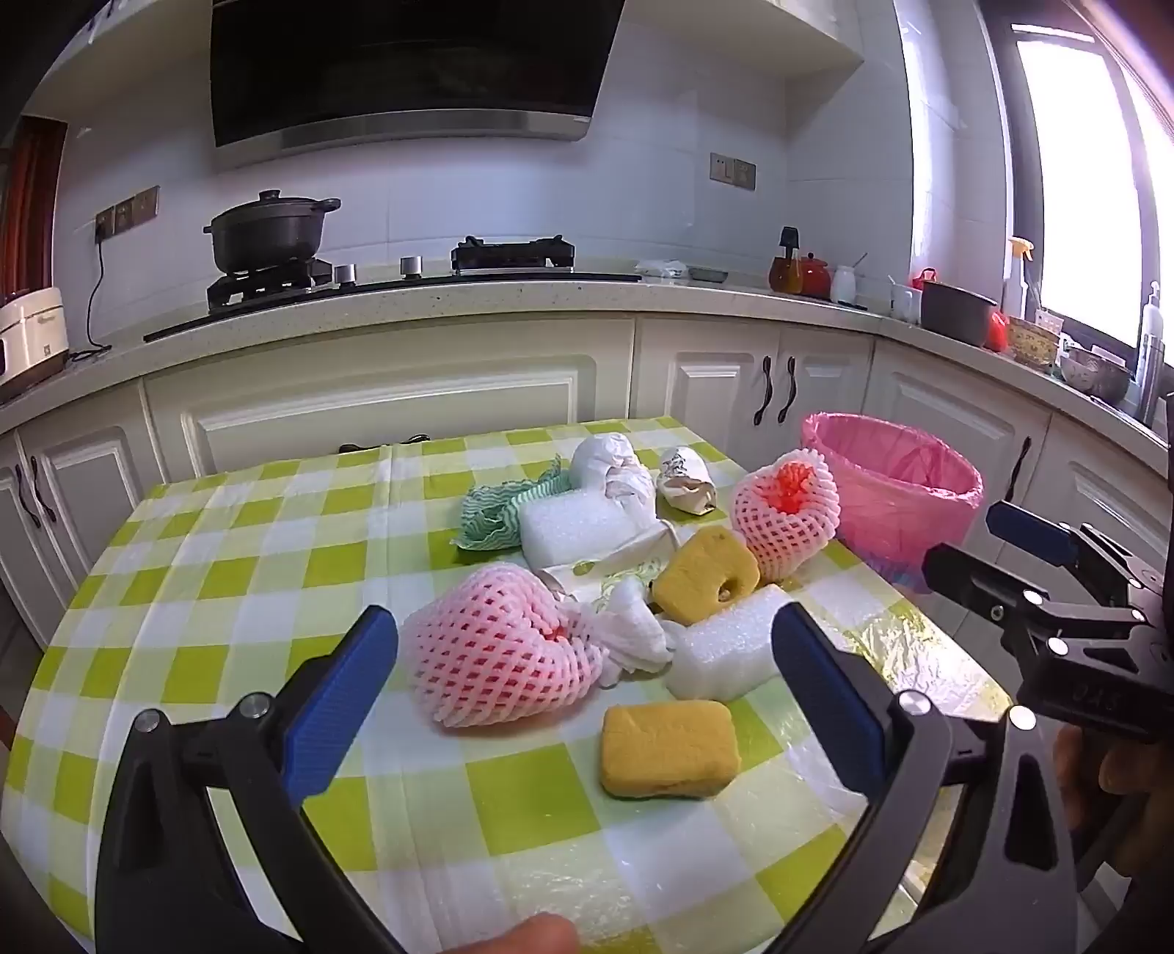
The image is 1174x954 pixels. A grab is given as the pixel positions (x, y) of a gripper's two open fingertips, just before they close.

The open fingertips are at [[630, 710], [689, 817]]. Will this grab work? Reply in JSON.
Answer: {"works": true}

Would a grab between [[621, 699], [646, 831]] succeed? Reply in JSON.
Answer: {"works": true}

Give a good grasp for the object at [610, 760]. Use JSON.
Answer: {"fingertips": [[583, 746], [743, 761]]}

